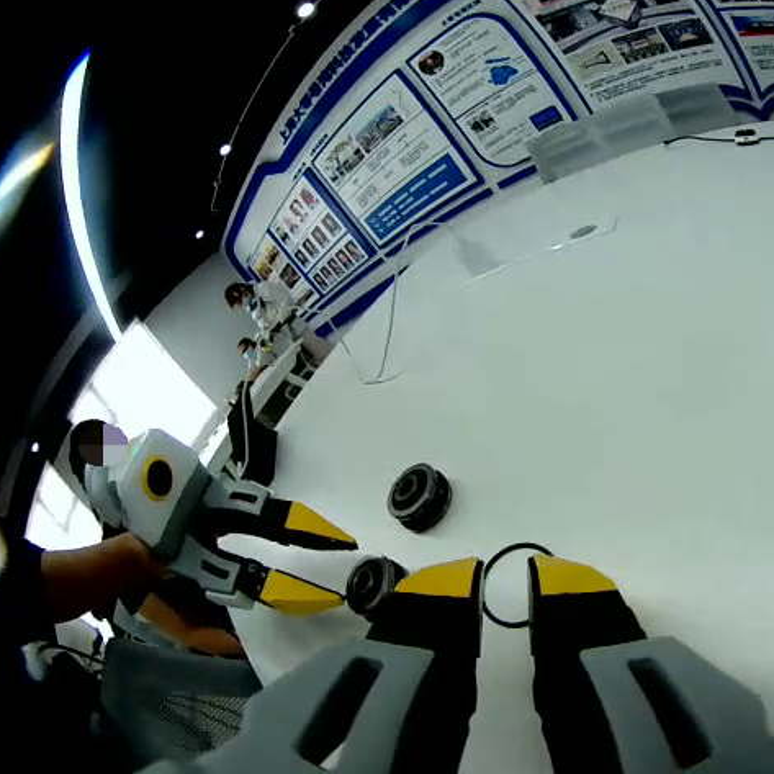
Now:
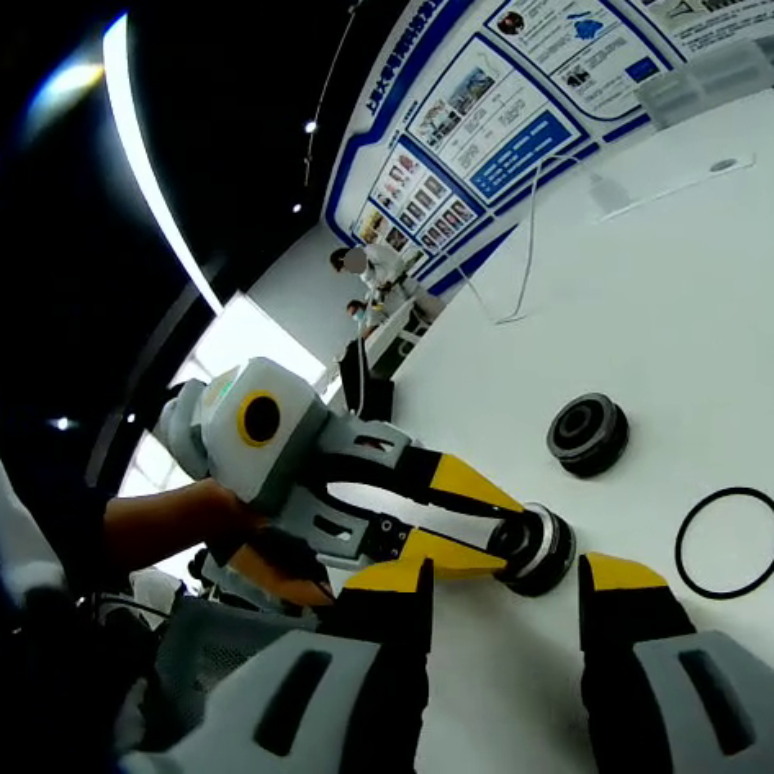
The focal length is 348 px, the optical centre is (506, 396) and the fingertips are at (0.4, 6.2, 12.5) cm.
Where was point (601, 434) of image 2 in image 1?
[425, 497]
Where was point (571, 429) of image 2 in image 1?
[403, 494]
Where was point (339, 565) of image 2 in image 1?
[224, 601]
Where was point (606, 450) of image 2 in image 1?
[430, 510]
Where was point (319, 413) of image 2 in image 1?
[202, 475]
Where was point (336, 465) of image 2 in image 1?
[216, 517]
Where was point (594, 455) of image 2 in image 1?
[421, 515]
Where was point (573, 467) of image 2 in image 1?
[407, 523]
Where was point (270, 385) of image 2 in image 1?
[164, 451]
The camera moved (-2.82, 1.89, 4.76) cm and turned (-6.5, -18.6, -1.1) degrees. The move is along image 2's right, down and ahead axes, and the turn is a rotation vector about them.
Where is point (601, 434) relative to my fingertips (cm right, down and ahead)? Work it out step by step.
Same point in image 1: (425, 497)
Lens distortion: too large to triangulate
Depth by eye ≈ 15.8 cm
Right of the camera ≈ 4.5 cm
Down from the camera ≈ 1.8 cm
From the fingertips = (right, down, depth) − fingertips = (4.5, 1.8, 15.8) − (0.4, 6.2, 12.5) = (4.1, -4.4, 3.3) cm
Between the fingers? no
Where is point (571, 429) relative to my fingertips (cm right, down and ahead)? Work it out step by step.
Same point in image 1: (403, 494)
Lens distortion: too large to triangulate
Depth by eye ≈ 17.3 cm
Right of the camera = (x − centre x) × depth / focal length = (571 − 506) × 17.3 / 348 = 3.2 cm
Down from the camera = (y − centre y) × depth / focal length = (429 − 396) × 17.3 / 348 = 1.6 cm
From the fingertips = (right, down, depth) − fingertips = (3.2, 1.6, 17.3) − (0.4, 6.2, 12.5) = (2.8, -4.6, 4.8) cm
Between the fingers? no
